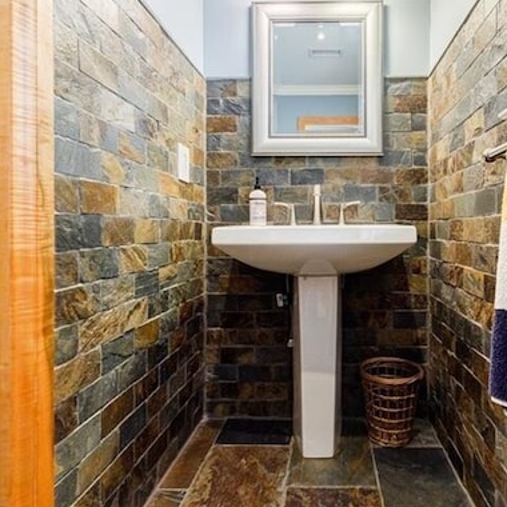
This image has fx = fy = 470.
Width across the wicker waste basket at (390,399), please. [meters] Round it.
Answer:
0.18 meters
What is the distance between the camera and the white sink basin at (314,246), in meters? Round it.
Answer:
1.40 meters
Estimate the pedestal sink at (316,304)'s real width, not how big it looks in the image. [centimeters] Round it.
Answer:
68 centimeters
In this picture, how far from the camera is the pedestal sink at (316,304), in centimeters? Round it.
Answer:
163 centimeters
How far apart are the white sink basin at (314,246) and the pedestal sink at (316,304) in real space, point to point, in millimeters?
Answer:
308 millimeters
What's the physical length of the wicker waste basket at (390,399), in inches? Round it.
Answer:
13 inches
